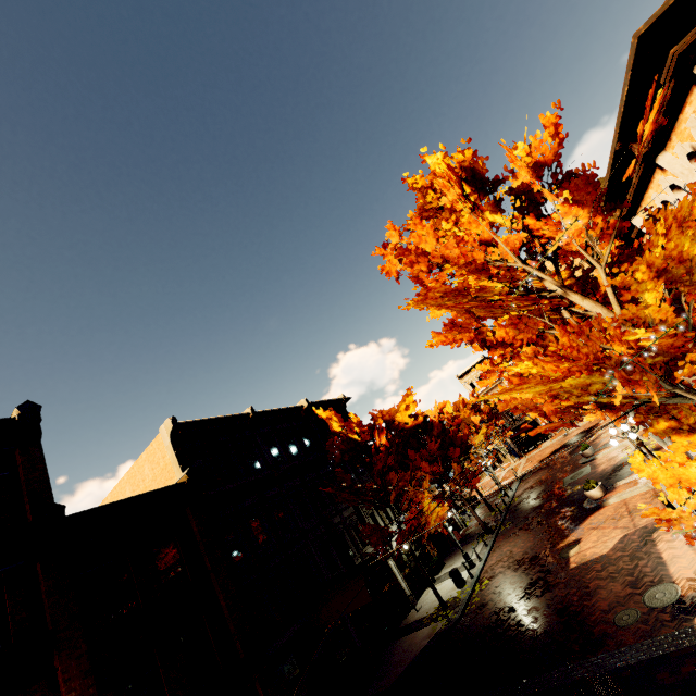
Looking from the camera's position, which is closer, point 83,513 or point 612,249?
point 83,513

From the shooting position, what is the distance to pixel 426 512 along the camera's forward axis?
1942 centimetres

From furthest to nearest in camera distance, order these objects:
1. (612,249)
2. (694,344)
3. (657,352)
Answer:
(612,249)
(694,344)
(657,352)

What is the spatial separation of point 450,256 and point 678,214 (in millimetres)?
3205

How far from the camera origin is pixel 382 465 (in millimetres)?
18734

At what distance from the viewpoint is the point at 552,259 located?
657 centimetres

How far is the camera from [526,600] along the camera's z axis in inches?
541

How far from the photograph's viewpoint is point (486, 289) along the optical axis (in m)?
6.58

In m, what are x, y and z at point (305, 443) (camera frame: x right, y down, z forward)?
(-2.96, 6.57, 24.02)

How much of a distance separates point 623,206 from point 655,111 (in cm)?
137

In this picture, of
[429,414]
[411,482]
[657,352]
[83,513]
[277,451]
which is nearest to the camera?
[657,352]

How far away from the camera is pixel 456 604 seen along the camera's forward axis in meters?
17.2

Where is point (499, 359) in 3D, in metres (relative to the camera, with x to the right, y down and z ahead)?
(7.65, 0.58, 17.55)

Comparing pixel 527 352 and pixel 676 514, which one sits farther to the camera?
pixel 527 352

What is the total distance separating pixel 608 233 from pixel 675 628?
9904 millimetres

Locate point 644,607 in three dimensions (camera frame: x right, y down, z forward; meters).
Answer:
(8.21, 7.19, 9.64)

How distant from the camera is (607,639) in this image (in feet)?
30.8

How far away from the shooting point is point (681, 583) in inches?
377

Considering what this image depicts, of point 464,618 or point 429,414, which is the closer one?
point 464,618

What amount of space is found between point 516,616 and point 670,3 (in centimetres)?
1751

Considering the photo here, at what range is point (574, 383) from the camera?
5.47 m

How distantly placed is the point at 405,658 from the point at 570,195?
18.9 m

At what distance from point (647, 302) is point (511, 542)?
2092 cm
